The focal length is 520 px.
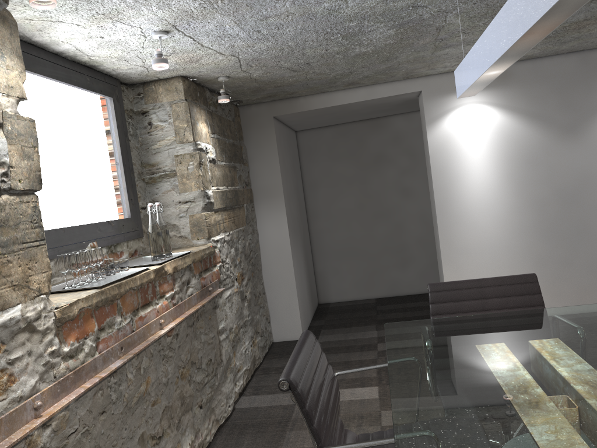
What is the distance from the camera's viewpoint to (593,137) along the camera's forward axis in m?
4.20

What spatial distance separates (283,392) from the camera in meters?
3.49

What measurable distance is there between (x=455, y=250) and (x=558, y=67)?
1695 mm

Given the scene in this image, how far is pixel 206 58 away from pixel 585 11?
7.30ft

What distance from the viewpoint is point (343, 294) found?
5977 millimetres

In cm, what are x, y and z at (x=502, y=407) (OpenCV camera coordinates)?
(53, 48, 134)

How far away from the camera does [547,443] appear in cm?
114

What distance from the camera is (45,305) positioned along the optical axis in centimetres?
164

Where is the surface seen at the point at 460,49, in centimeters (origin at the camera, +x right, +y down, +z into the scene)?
(112, -120, 355)

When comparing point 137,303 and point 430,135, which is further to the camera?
point 430,135

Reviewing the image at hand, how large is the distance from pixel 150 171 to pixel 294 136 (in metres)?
2.70

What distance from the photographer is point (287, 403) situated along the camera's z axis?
130 inches

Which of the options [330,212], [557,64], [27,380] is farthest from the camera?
[330,212]

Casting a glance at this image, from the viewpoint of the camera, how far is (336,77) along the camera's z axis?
13.0ft

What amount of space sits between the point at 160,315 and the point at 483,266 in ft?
9.79

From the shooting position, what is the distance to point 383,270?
589cm

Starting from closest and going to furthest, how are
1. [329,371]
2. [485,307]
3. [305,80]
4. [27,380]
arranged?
[27,380]
[329,371]
[485,307]
[305,80]

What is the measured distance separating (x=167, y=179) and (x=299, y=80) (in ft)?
4.18

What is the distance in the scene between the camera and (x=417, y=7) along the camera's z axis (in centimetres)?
255

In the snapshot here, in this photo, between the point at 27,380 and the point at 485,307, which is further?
the point at 485,307

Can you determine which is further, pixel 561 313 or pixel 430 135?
pixel 430 135

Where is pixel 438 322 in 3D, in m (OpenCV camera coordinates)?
(0.59, 0.41, 2.17)

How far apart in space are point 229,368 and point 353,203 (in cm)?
298
